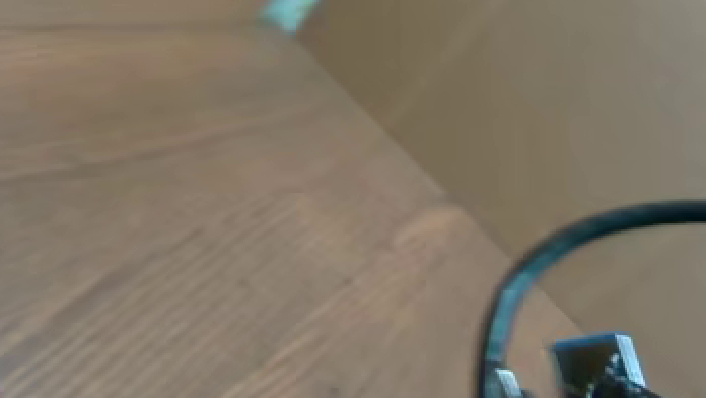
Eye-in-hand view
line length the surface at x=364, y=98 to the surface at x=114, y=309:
25.3 in
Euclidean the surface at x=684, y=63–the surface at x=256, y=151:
21.3 in
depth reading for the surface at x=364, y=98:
40.1 in
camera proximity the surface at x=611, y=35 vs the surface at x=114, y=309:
The surface at x=114, y=309
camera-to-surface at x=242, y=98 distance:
30.7 in
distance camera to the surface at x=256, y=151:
28.3 in
